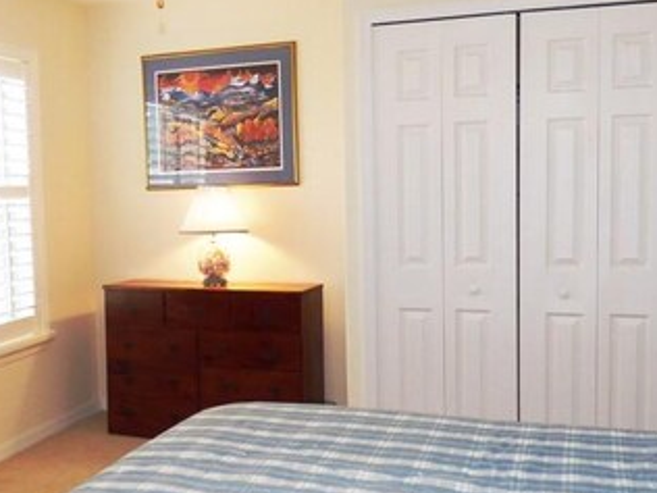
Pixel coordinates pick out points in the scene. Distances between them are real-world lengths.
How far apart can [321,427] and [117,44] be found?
310 cm

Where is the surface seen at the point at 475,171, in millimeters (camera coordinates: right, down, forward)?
(625, -323, 3324)

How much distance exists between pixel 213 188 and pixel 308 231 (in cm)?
59

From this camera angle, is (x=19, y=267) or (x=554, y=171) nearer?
(x=554, y=171)

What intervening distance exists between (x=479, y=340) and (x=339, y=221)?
1.11 m

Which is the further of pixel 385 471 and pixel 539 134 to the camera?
pixel 539 134

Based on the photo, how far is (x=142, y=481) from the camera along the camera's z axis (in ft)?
5.88

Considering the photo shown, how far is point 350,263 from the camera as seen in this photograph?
3497mm

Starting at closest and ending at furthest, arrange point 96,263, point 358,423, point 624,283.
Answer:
point 358,423
point 624,283
point 96,263

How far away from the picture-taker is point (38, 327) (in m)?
4.09

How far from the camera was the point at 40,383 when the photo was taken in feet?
13.5

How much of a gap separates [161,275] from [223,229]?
70 centimetres

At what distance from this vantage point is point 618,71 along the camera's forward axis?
3.16m

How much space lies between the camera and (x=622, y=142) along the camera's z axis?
318cm

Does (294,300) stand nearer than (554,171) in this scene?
No

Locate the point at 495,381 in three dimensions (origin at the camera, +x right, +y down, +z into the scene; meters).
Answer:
(0.73, 0.59, 3.39)

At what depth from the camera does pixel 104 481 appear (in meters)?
1.80

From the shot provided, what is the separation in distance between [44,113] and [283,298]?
1.72 meters

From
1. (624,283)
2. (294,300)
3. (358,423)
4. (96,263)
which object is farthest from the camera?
(96,263)

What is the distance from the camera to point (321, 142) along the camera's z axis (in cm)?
414

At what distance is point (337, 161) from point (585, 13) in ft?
4.80

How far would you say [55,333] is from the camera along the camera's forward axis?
4.22 m

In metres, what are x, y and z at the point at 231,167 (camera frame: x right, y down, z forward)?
(-0.56, -0.45, 4.29)
